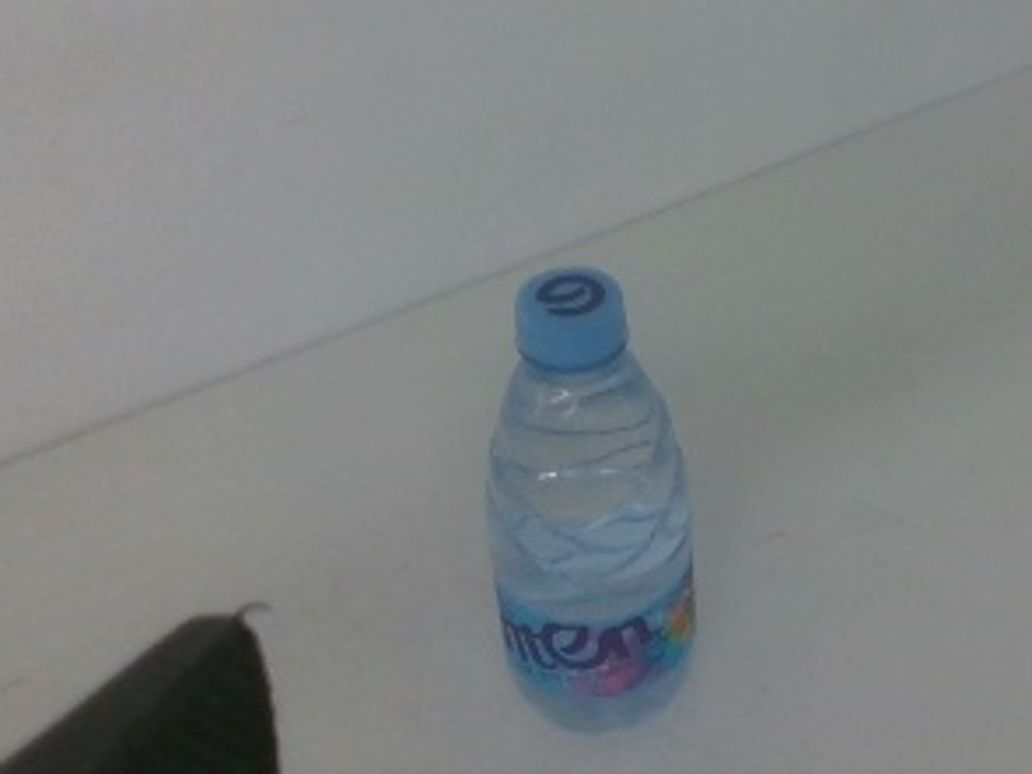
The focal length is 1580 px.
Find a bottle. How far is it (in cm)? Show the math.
Pixel: (585, 460)
Endpoints: (486, 508), (685, 491)
Size in the image = √((685 − 486)² + (508 − 491)²) = 200 px
Actual size ≈ 6.0 cm
Distance from the camera = focal length × actual size / size in the image = 1580 × 6.0 / 200 = 47.4 cm
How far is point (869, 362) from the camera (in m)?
0.67
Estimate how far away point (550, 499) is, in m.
0.46
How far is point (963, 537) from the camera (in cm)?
59.0
